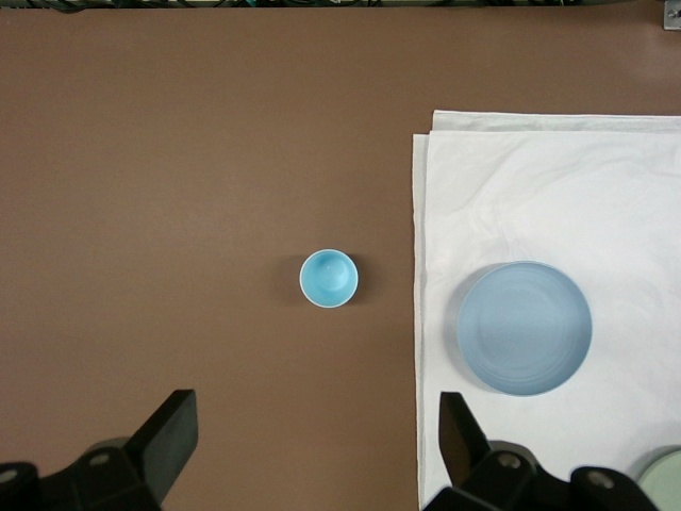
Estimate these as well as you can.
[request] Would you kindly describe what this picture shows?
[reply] Seen from above, a small light blue cup sits on a brown surface beside a blue-grey plate on a folded white cloth, with two black gripper fingers at the bottom and part of a pale green round object in the lower right corner.
[request] Camera distance of the cup near (329, 278) (inches)?
[reply] I'd estimate 23.4 in.
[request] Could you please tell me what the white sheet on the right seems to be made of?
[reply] It seems to be made of fabric.
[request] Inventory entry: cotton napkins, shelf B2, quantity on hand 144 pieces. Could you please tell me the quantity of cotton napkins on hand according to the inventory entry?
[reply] The entry lists 144 pieces on hand.
[request] Estimate how far from the lens the spot at pixel (113, 210) is. Measure in inches.
[reply] I'd say 24.6 in.
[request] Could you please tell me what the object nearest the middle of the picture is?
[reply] A small light blue cup
